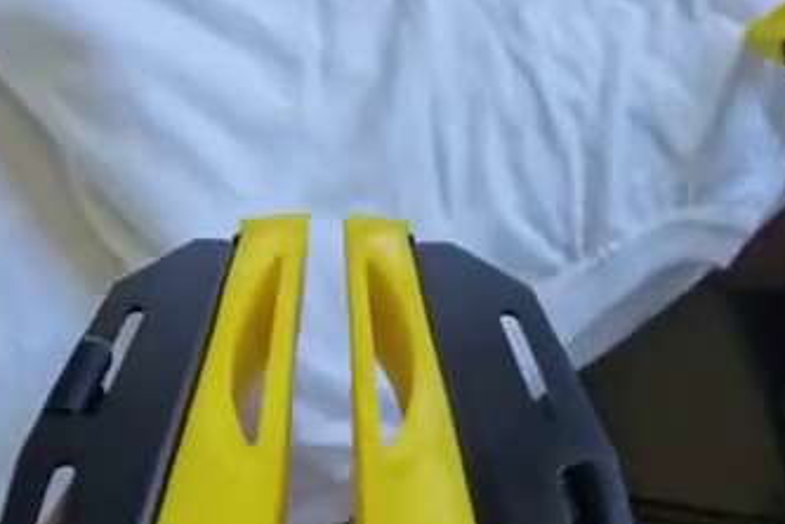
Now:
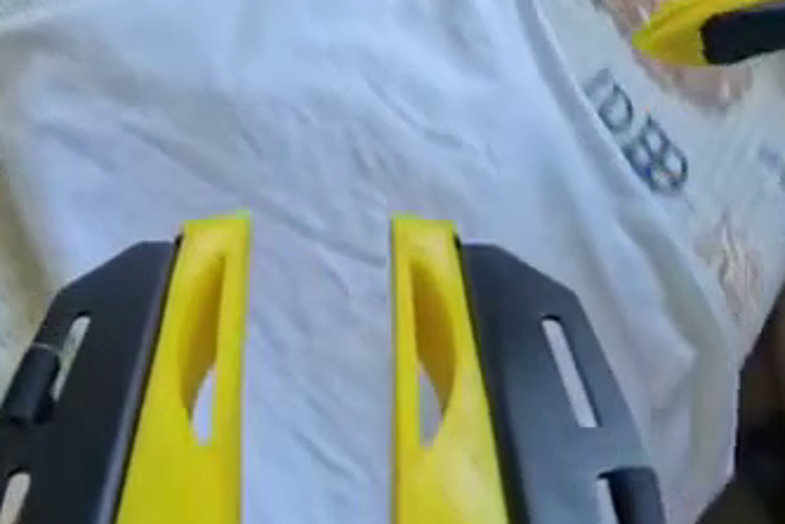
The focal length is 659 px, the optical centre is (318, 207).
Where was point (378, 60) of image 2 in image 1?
out of view
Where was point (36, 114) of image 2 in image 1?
out of view
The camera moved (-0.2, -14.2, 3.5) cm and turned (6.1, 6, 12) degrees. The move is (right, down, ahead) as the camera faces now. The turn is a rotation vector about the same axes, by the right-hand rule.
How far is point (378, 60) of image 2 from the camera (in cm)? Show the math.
In image 1: out of view, so can't triangulate
Depth by eye ≈ 29.5 cm
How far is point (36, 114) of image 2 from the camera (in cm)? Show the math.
In image 1: out of view, so can't triangulate
Depth by eye ≈ 22.0 cm
